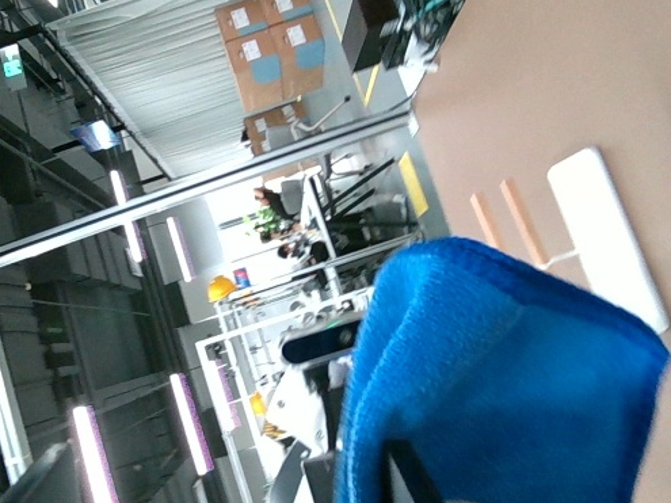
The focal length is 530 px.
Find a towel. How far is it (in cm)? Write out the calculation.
Position in the image: (503, 395)
Edge pixels: (344, 397), (641, 463)
Apparent size = √((641 − 344)² + (463 − 397)²) = 304 px
Physical size ≈ 8.3 cm
Distance = focal length × physical size / apparent size = 530 × 8.3 / 304 = 14.5 cm
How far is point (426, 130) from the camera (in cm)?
120.3
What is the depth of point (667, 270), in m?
0.589
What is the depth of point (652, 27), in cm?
50.8
